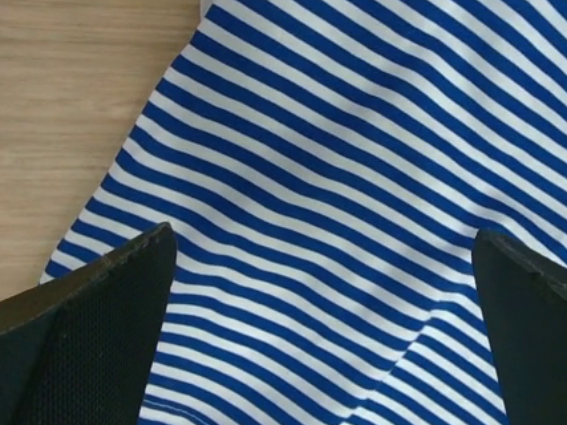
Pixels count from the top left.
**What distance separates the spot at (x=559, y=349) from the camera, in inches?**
The depth is 3.6 in.

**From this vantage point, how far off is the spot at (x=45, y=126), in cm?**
Its depth is about 18.2 cm.

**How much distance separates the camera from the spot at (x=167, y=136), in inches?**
Somewhere near 7.3 in.

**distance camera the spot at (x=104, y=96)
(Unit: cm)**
That's 18.1 cm.

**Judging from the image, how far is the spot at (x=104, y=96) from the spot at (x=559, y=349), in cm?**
Estimated: 15.6 cm.

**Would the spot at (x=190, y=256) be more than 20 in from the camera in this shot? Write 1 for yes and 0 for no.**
0

